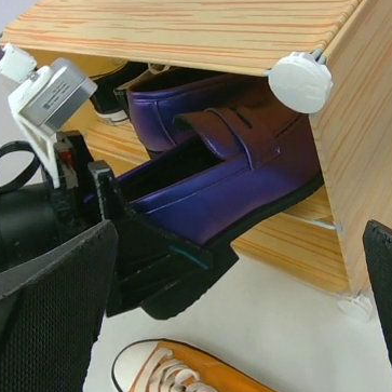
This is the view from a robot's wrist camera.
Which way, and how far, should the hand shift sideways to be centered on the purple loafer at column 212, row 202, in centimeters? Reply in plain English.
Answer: To be in line with the purple loafer at column 212, row 202, the fingertips should slide 2.0 centimeters to the left.
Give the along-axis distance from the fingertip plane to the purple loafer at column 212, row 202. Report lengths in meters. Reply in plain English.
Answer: The approach depth from the fingertips to the purple loafer at column 212, row 202 is about 0.107 meters.
